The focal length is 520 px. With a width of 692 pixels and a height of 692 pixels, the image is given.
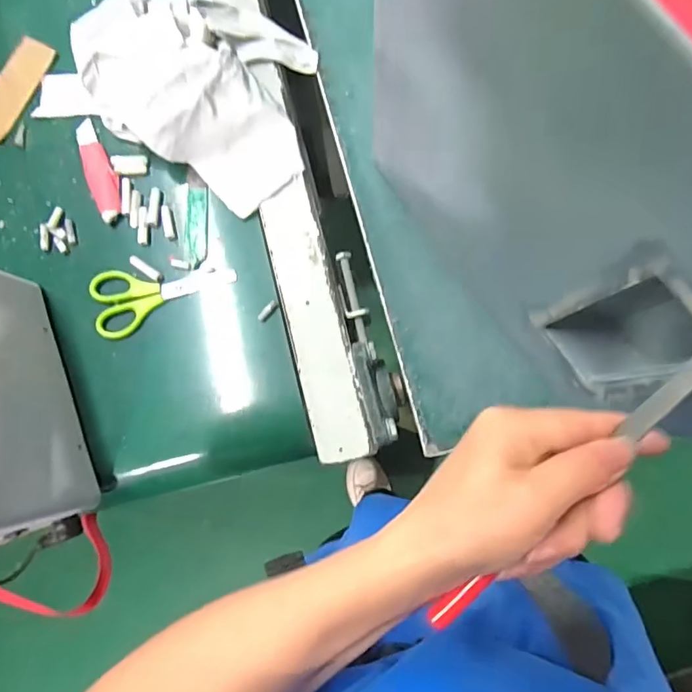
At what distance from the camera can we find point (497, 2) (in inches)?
8.29

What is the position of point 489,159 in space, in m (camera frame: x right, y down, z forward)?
(0.079, -0.102, 0.287)

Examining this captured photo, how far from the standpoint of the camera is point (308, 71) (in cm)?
50.2

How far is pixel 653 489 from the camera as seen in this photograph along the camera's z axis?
3.937 ft

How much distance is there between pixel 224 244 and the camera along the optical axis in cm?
47.8

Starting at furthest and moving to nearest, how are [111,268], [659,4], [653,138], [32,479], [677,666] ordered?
1. [677,666]
2. [111,268]
3. [32,479]
4. [653,138]
5. [659,4]

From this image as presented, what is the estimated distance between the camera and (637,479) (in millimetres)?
1212

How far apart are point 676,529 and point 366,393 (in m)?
1.097

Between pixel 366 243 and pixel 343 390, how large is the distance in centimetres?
13.8

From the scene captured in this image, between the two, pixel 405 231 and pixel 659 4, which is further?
pixel 405 231

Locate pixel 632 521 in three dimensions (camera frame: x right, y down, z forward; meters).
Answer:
(0.662, 0.407, 1.201)

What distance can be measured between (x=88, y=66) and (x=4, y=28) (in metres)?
0.159

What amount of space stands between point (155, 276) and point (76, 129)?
0.165 meters

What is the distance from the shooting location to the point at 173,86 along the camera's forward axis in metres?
0.431

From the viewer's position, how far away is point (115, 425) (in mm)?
461

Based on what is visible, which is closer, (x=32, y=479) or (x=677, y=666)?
(x=32, y=479)

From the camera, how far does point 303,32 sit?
20.27 inches

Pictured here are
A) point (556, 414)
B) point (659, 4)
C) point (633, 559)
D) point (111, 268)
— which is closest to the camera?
point (659, 4)

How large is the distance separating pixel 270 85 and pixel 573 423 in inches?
16.41

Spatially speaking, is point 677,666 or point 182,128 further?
point 677,666

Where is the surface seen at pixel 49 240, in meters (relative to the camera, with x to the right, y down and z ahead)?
(-0.275, -0.097, 0.483)

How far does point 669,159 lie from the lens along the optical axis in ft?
0.603

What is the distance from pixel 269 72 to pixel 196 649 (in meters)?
0.467
